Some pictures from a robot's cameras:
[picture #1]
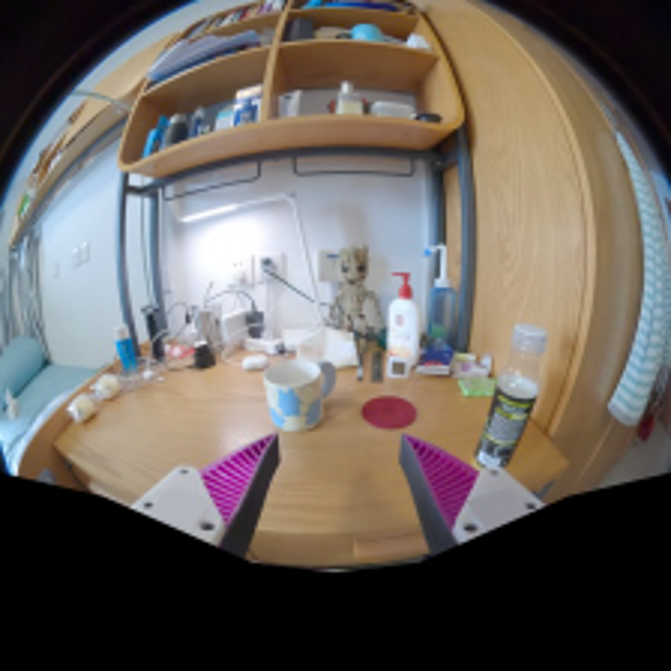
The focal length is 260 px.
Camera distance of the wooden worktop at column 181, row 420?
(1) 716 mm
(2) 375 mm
(2)

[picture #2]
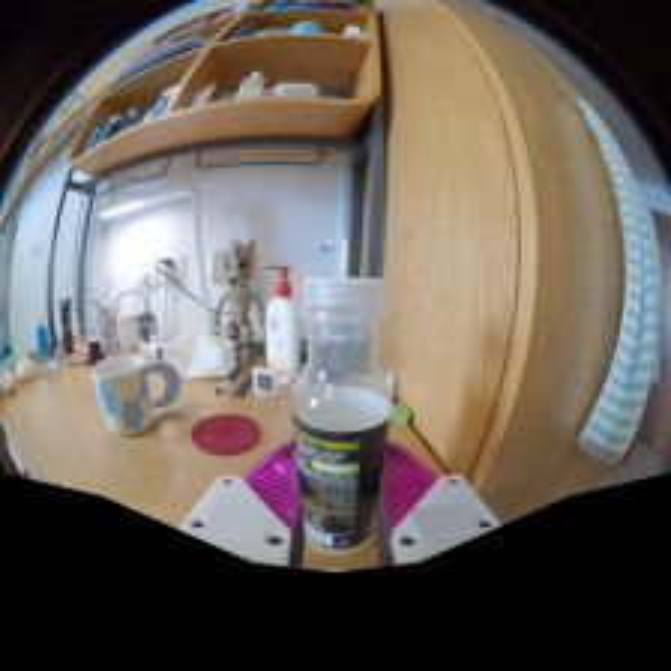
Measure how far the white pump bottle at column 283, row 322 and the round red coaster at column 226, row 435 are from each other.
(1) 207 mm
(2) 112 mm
(1)

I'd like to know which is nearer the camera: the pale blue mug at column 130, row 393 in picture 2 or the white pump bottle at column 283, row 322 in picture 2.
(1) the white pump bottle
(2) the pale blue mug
(2)

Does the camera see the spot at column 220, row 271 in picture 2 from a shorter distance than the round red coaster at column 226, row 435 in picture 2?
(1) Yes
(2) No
(2)

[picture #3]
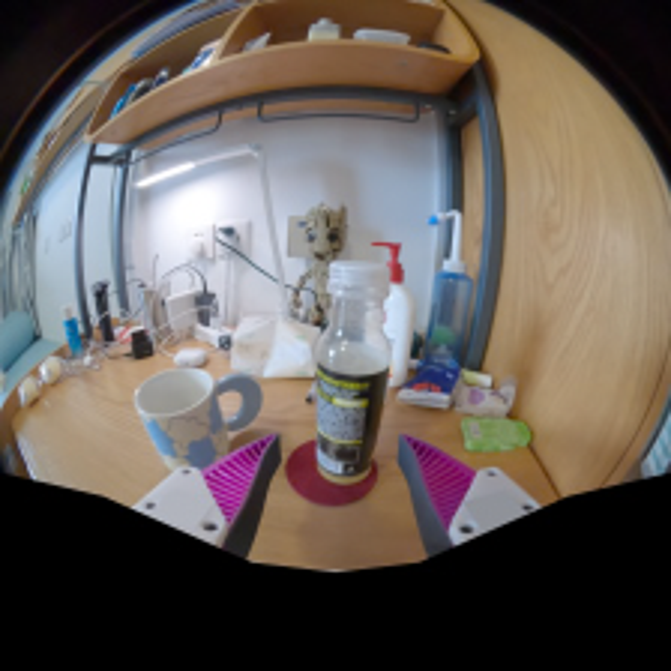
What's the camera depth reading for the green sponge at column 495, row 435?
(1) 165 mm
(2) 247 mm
(2)

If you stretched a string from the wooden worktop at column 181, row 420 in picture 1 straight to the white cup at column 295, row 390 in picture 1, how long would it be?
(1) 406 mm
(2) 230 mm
(2)

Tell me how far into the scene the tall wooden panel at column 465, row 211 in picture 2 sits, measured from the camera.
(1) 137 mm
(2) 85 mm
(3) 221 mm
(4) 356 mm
(3)

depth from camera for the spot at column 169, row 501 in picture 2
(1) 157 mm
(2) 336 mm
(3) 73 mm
(1)

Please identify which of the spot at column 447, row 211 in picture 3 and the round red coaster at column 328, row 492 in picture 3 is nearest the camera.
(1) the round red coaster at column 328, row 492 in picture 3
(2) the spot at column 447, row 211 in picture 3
(1)

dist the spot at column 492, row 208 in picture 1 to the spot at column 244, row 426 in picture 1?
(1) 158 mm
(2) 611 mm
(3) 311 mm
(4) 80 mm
(2)

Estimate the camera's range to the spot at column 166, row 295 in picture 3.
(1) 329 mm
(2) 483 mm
(2)

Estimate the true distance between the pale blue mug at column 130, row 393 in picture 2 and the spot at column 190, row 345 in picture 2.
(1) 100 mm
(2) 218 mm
(2)

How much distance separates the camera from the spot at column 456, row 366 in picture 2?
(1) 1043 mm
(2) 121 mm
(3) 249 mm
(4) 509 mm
(3)

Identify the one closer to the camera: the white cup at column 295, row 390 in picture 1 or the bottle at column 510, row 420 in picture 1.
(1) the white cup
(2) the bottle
(2)

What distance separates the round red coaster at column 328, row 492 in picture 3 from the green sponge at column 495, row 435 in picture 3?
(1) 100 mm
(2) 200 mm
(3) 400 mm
(2)

